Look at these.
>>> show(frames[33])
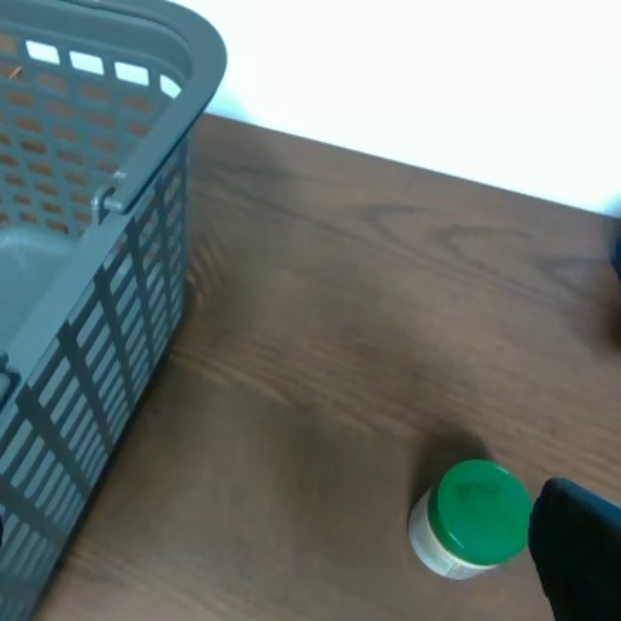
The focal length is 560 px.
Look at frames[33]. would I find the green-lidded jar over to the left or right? Right
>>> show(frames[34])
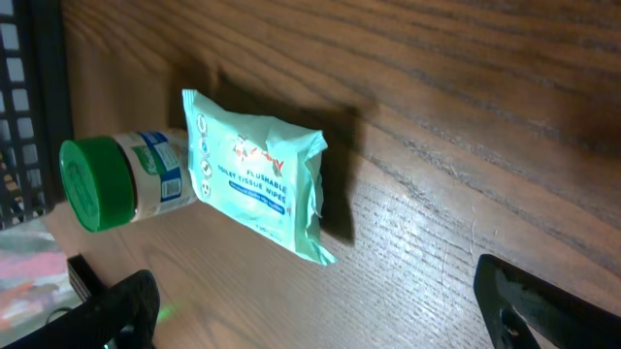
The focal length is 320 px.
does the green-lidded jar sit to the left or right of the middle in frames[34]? Left
